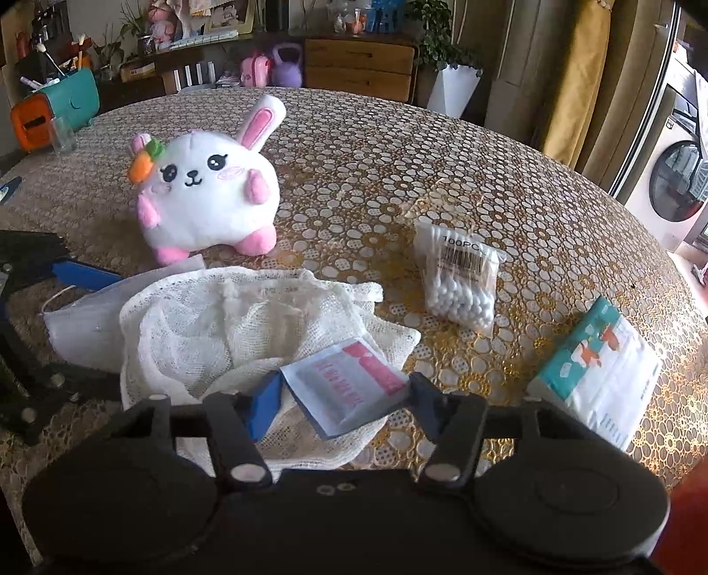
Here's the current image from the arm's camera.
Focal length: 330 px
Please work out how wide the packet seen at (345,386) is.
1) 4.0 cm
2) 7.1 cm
1
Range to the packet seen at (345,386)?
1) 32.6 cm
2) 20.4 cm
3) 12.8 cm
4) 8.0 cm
3
